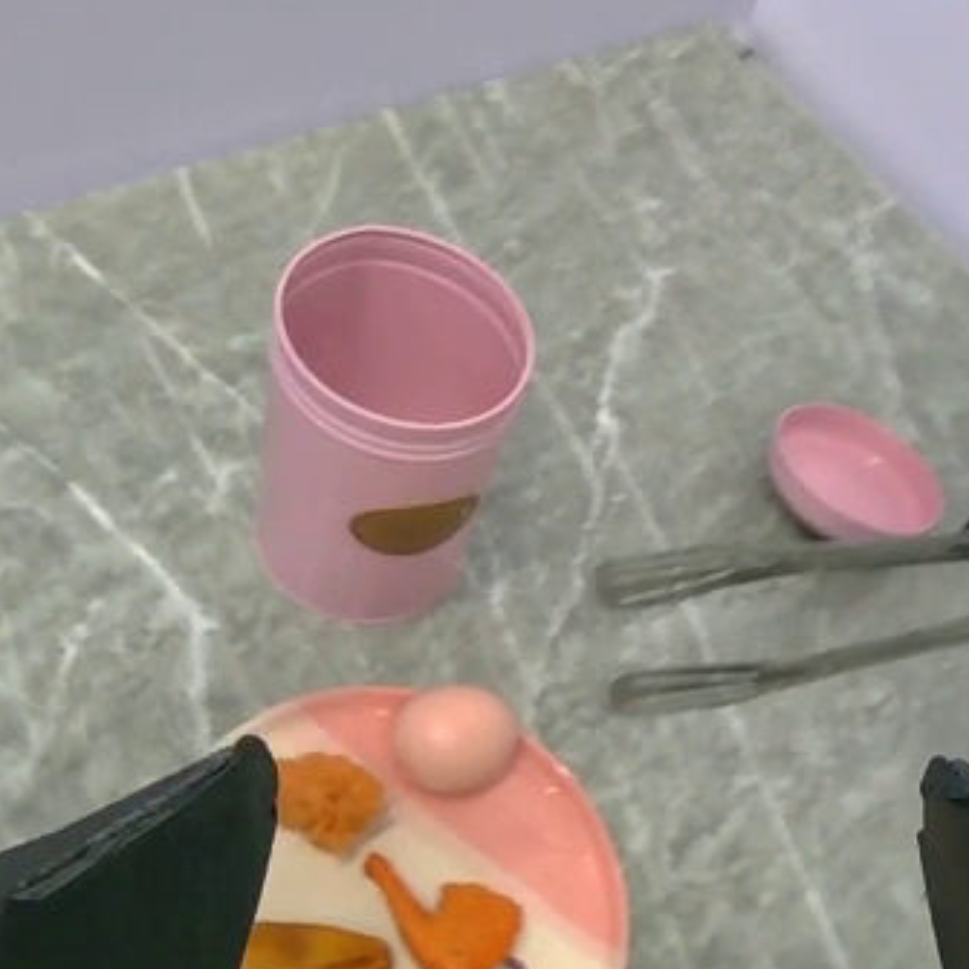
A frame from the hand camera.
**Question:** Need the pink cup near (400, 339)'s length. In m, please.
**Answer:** It's 0.181 m long.

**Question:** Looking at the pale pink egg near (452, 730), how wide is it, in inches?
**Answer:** I'd estimate 2.2 in.

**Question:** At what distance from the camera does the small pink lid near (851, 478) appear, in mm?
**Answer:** The camera is 710 mm from the small pink lid near (851, 478).

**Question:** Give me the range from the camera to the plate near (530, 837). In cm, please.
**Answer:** The depth is 52.5 cm.

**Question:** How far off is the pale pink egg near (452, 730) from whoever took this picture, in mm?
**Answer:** Around 492 mm.

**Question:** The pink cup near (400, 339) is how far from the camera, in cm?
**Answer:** It's about 52.2 cm away.

